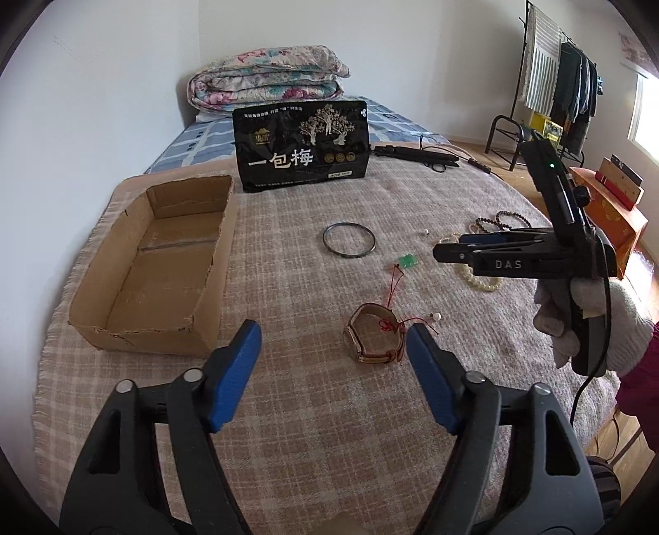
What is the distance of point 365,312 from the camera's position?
0.250m

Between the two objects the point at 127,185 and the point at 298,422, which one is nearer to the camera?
the point at 298,422

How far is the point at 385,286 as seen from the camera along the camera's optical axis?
0.916 feet

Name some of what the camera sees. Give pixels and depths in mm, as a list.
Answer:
- wristwatch [370,337]: 233 mm
- black snack bag [300,144]: 402 mm

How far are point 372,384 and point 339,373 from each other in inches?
1.23

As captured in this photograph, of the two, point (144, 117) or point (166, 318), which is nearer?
point (166, 318)

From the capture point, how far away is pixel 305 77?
92.6 cm

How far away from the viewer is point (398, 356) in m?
0.211

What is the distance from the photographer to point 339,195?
41.5cm

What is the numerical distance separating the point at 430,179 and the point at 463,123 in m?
1.829

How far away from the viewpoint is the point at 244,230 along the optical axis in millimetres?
345

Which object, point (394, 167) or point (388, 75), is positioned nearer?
point (394, 167)

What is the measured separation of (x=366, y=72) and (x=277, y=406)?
5.914ft

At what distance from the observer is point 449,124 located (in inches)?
67.51

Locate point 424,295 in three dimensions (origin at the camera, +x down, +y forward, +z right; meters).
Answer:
(0.041, 0.271, 0.106)

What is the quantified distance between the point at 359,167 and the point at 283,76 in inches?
32.60

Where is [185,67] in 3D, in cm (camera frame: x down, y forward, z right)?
(-94.1, 81.4, -71.0)

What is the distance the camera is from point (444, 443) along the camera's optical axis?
0.517 feet
